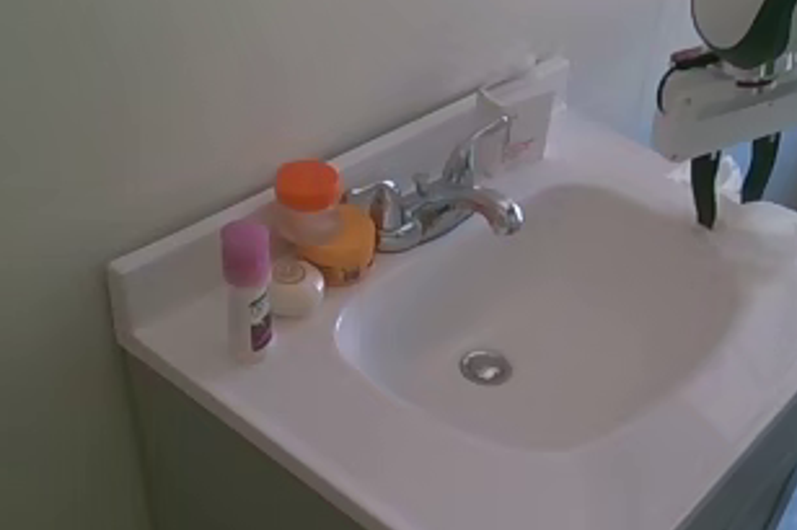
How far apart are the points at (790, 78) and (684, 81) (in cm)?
12.6
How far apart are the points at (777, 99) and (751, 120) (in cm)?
3.4
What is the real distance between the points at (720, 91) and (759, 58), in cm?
15.0
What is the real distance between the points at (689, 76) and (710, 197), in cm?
14.0
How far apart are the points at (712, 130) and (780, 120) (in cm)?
8.7
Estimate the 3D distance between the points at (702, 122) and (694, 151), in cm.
2.9
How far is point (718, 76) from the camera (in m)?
0.966
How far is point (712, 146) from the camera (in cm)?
100.2
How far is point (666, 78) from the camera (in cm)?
94.8
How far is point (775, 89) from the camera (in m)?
1.007
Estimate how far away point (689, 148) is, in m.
0.988
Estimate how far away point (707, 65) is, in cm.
96.0
